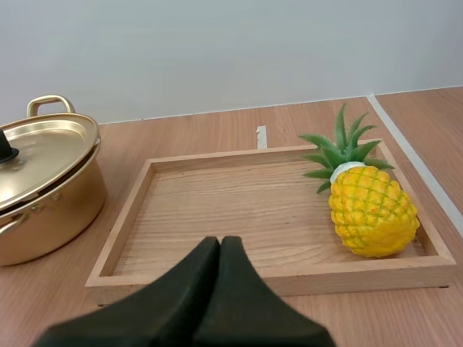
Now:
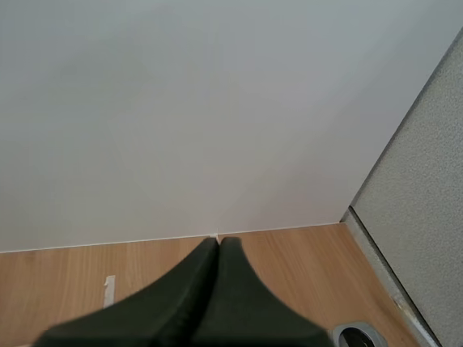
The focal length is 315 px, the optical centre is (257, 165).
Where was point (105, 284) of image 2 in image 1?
[257, 131]
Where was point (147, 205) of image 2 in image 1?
[294, 44]
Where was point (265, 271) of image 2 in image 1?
[446, 117]
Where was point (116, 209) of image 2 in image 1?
[263, 52]
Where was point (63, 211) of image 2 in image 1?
[213, 56]
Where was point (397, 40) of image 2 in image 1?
out of view
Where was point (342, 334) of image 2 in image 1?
out of view
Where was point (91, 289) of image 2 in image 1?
[243, 135]
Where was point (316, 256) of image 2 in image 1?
out of view
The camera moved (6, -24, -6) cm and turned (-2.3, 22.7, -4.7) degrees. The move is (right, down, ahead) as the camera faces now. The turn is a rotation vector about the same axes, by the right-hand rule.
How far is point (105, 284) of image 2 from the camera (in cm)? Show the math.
In image 1: (257, 131)
Lens distortion: small
Corrected for the turn = (257, 131) rotated by (2.3, -22.7, 4.7) degrees = (129, 109)
Shift in y = 109 - 284 = -175 px
Pixels from centre = 109 - 165 = -56 px
Depth = (focal length * move down - pixels from centre * move ahead) / shift = (315 * (-24) - (-56) * (-6)) / (-175) = (-7560 - 336) / (-175) = -7896 / (-175) = 45.1 cm
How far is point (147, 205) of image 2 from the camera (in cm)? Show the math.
In image 1: (294, 44)
Lens distortion: small
Corrected for the turn = (294, 44) rotated by (2.3, -22.7, 4.7) degrees = (177, 24)
Shift in y = 24 - 205 = -181 px
Pixels from centre = 24 - 165 = -141 px
Depth = (focal length * move down - pixels from centre * move ahead) / shift = (315 * (-24) - (-141) * (-6)) / (-181) = (-7560 - 846) / (-181) = -8406 / (-181) = 46.4 cm
